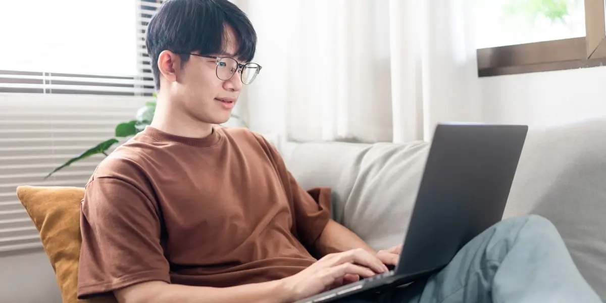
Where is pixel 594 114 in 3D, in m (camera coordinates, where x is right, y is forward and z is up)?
(0.69, 1.32, 0.09)

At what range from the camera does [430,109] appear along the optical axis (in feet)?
4.85

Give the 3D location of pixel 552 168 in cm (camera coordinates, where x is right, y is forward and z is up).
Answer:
(45, 102, -3)

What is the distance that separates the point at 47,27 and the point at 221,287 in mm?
1348

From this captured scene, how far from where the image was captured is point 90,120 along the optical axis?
2055 mm

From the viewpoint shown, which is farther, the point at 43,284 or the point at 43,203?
the point at 43,284

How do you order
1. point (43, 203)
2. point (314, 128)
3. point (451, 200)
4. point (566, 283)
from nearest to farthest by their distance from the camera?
point (566, 283)
point (451, 200)
point (43, 203)
point (314, 128)

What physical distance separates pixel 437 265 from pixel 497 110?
760mm

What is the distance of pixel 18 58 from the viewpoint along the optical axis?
194 centimetres

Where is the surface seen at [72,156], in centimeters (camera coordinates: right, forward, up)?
(-83, 202, -2)

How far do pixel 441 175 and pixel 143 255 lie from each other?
0.54m

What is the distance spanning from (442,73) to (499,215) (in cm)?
57

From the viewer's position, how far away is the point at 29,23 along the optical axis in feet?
6.44

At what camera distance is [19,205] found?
6.26 ft

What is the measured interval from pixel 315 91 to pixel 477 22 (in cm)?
55

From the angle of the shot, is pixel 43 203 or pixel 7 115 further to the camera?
pixel 7 115

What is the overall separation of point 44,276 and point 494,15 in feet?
5.68

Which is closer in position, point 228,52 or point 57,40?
point 228,52

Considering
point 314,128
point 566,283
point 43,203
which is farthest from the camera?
point 314,128

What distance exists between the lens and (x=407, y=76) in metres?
1.55

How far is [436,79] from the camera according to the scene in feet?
4.87

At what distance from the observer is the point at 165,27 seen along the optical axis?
4.03 ft

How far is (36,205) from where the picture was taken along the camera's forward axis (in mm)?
1187
